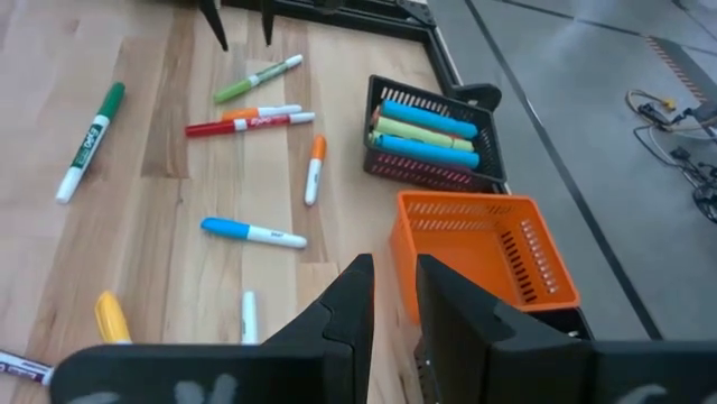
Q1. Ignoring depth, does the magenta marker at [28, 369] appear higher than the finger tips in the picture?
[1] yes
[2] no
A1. [2] no

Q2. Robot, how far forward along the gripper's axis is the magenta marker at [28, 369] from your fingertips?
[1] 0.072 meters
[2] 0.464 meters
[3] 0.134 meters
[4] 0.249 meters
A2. [1] 0.072 meters

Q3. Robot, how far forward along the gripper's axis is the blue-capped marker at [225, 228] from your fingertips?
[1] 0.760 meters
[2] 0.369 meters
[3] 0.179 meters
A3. [3] 0.179 meters

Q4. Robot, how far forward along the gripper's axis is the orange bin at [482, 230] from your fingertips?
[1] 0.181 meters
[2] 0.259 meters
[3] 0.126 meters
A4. [2] 0.259 meters

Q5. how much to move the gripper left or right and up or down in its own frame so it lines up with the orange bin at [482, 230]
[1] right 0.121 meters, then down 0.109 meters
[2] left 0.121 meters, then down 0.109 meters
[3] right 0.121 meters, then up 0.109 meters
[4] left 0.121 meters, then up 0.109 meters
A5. [1] right 0.121 meters, then down 0.109 meters

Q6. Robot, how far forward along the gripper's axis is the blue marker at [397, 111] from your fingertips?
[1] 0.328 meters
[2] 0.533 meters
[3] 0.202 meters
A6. [1] 0.328 meters

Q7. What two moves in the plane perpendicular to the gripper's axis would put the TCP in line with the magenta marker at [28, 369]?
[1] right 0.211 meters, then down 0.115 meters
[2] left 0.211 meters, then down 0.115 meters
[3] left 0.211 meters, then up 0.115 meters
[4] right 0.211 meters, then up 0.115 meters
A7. [2] left 0.211 meters, then down 0.115 meters

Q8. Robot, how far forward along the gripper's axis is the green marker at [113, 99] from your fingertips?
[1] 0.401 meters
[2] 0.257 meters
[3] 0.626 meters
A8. [2] 0.257 meters

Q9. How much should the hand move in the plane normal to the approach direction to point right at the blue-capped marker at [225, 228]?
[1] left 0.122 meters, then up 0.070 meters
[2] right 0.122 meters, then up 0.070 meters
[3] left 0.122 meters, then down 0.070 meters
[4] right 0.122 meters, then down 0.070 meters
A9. [3] left 0.122 meters, then down 0.070 meters

